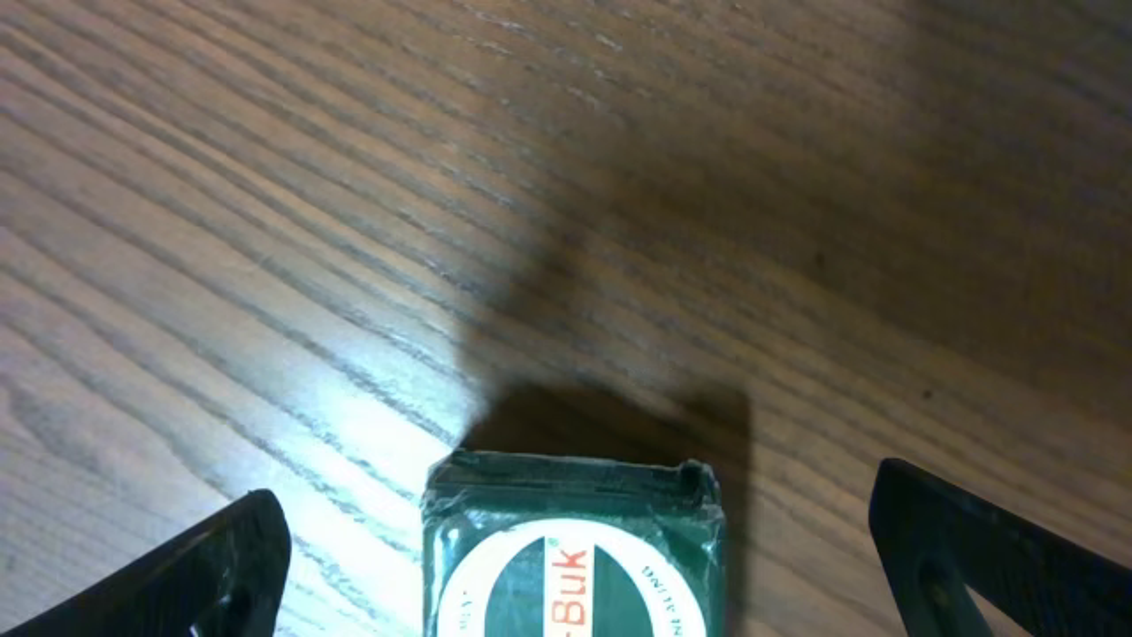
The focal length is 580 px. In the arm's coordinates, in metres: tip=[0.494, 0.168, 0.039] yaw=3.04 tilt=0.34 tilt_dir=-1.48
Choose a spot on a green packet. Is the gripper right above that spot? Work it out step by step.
Green packet: at (575, 540)
Going straight down, the gripper lands at: (570, 462)
Error right in the image: about 0.002 m
Error up in the image: about -0.012 m
Image right, in the arm's axes = (cos(yaw), sin(yaw)) = (cos(3.04), sin(3.04)) = (-0.995, 0.101)
Image up, in the arm's axes = (-sin(yaw), cos(yaw)) = (-0.101, -0.995)
Move = error right * image right + error up * image up = 0.002 * (-0.995, 0.101) + (-0.012) * (-0.101, -0.995) = (-0.001, 0.012) m
Target = tip + move = (0.494, 0.168) + (-0.001, 0.012) = (0.493, 0.180) m
Distance to move = sqrt((-0.001)^2 + 0.012^2) = 0.012 m
Lined up (within 0.02 m)? 0.012 < 0.02, so yes
